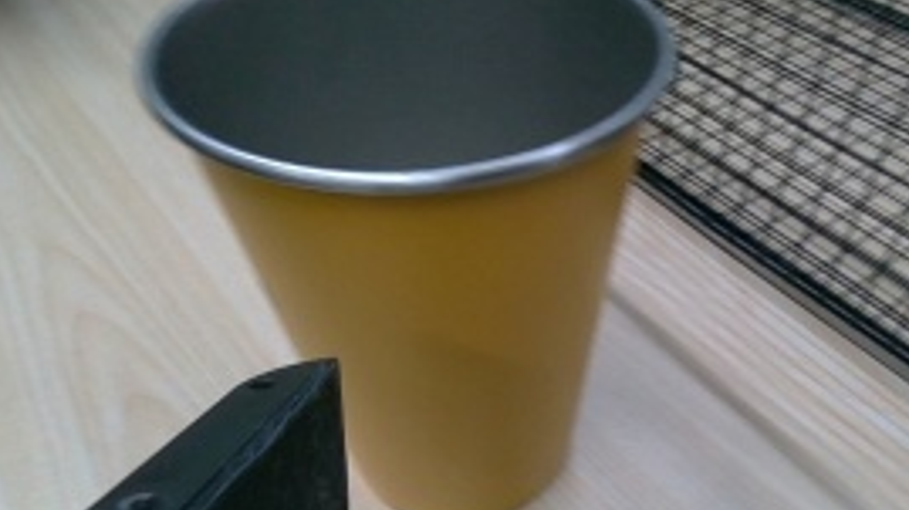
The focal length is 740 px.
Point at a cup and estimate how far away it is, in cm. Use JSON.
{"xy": [413, 221], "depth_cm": 10.1}
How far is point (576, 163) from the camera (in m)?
0.105
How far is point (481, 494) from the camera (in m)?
0.175
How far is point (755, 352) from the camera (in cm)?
23.1
